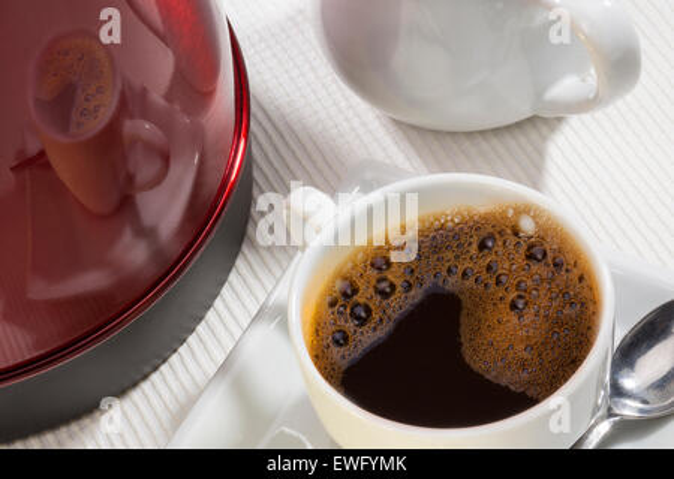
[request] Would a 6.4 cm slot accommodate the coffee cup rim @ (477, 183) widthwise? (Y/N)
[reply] N
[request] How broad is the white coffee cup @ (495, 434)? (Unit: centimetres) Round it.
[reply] 8
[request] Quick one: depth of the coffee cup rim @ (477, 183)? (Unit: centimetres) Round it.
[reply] 39
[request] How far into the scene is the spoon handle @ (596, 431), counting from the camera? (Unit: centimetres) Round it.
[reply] 39
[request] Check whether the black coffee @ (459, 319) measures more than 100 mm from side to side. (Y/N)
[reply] N
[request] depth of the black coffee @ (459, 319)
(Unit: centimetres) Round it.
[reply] 39
